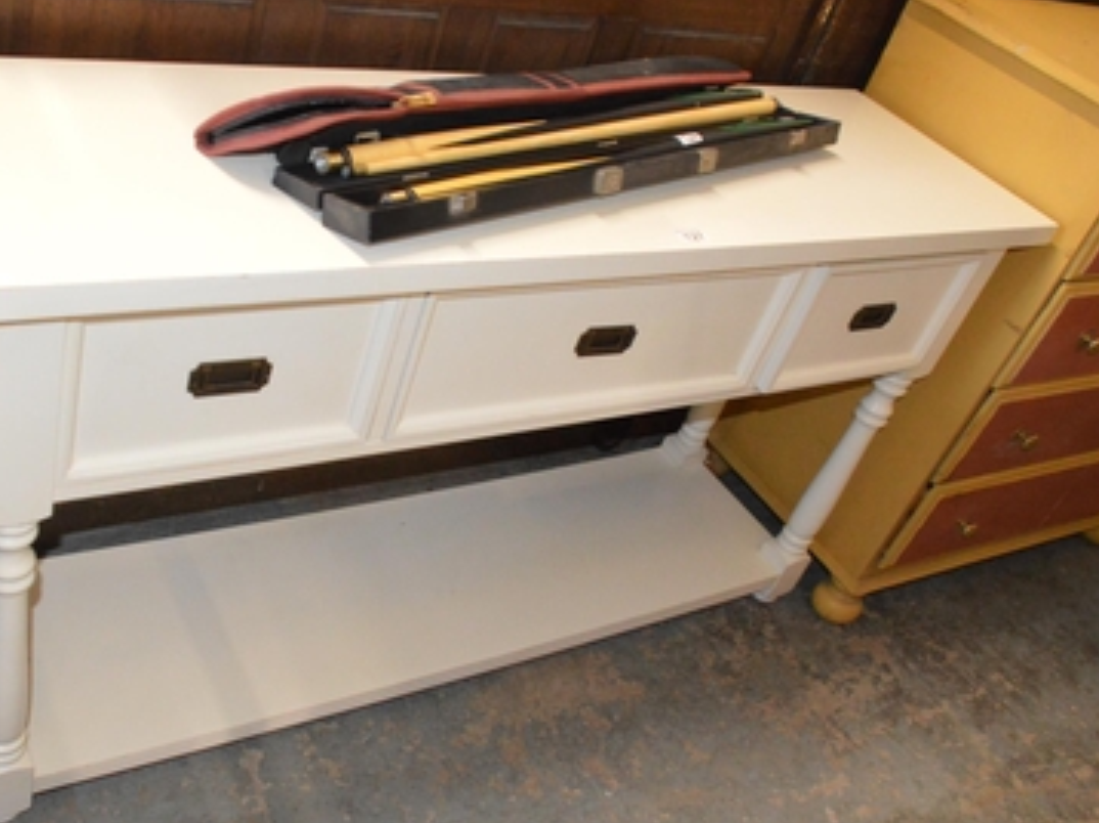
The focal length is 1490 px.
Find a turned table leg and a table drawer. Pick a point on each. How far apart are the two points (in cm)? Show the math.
Turned table leg: pixel (7, 664), depth ≈ 186.7 cm
Table drawer: pixel (584, 351), depth ≈ 193.3 cm
Offset across the image ≈ 83.2 cm
Depth offset = 193.3 - 186.7 = 6.6 cm
Total distance = sqrt(offset across the image^2 + depth offset^2) = sqrt(83.2^2 + 6.6^2) = 83.5 cm
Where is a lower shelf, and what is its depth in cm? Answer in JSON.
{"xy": [357, 603], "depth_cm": 235.2}
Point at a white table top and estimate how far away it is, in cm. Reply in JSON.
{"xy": [240, 237], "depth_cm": 161.9}
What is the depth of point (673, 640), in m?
2.62
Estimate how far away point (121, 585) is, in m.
2.26
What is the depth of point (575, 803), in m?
2.28
